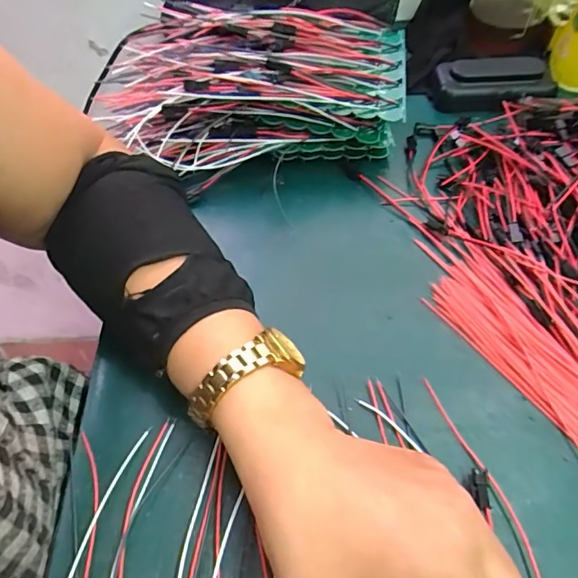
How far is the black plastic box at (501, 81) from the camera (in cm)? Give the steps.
Opposite edges: (429, 90), (556, 85)
Real size ≈ 11.0 cm
Size in pixels = √((556 − 429)² + (90 − 85)²) = 127 px
Focal length ≈ 470 px
Distance = focal length × real size ÷ size in pixels = 470 × 11.0 ÷ 127 = 40.7 cm
